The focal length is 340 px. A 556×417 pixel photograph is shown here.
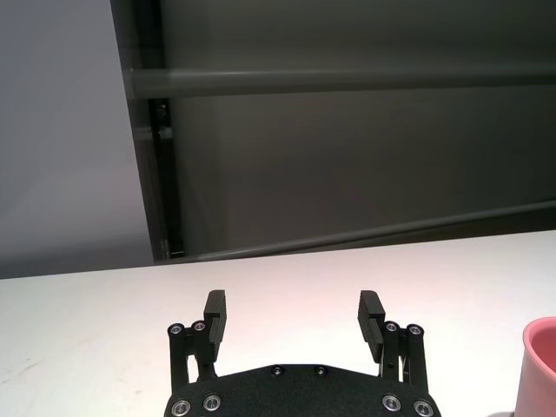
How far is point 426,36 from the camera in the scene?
87.3 centimetres

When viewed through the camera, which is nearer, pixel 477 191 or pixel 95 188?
pixel 95 188

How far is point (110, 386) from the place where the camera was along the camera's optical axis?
0.842 ft

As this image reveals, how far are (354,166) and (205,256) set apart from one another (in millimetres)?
485

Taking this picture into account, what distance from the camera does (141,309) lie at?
346 millimetres

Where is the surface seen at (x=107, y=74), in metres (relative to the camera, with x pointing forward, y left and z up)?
(0.406, 0.202, 0.161)

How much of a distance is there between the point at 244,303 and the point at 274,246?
37.7 centimetres

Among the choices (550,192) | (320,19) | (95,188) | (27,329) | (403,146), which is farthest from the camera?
(550,192)

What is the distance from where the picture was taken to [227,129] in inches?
32.23

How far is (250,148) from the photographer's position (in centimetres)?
84.7

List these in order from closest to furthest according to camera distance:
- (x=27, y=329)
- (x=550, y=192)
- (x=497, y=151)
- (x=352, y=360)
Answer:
(x=352, y=360) < (x=27, y=329) < (x=497, y=151) < (x=550, y=192)

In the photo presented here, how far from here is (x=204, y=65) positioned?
775mm

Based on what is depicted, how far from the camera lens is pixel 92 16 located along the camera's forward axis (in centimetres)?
38.4

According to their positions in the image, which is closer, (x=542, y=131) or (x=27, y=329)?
(x=27, y=329)

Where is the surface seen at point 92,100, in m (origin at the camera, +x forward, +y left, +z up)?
(0.410, 0.222, 0.131)

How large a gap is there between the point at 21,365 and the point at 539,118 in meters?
1.346

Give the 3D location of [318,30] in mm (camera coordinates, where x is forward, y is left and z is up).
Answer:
(804, -103, 421)

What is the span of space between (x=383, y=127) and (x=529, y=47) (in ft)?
1.613

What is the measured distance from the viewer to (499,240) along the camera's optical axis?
1.575 ft

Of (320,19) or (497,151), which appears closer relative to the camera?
(320,19)

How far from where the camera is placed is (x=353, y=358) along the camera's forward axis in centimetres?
28.0

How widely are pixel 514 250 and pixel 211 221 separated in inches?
25.76

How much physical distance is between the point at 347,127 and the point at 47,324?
0.772 meters
